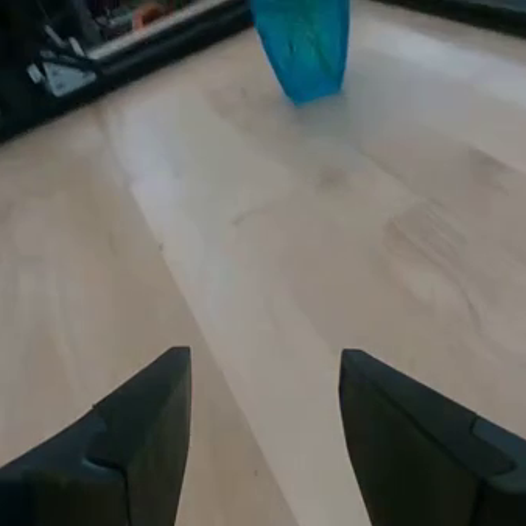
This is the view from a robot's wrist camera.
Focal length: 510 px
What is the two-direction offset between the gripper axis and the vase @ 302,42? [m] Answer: 0.046 m to the right, 0.088 m up
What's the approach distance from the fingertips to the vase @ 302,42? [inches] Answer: 11.6 in
